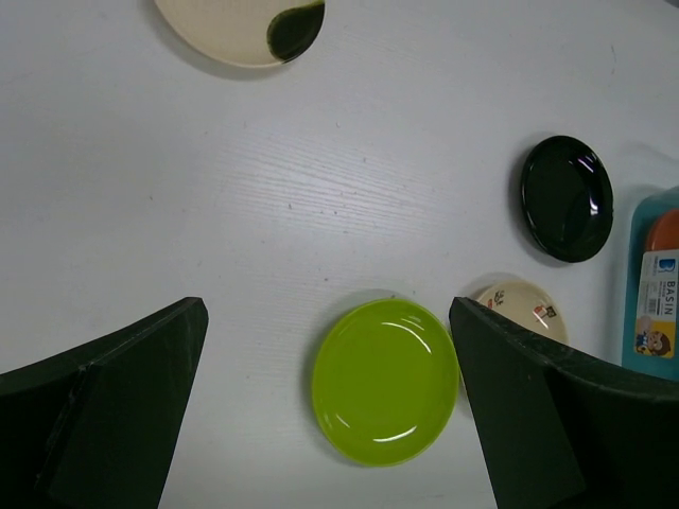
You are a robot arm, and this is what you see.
<question>Am I, at my fingertips, closer than 60 cm to the cream plate @ <239, 32>?</question>
<answer>yes</answer>
<question>Still short of the lime green plate @ <387, 370> after the jaws advance 6 cm straight ahead?</question>
<answer>yes</answer>
<question>Say the depth of the black plate @ <567, 191>. Use cm.</question>
<answer>49.1 cm</answer>
<question>For alignment with the black plate @ <567, 191>, what lateral step should the arm take? Use cm.</question>
<answer>right by 27.5 cm</answer>
<question>Left or right of the claw is the lime green plate @ <387, 370>?</question>
<answer>right</answer>
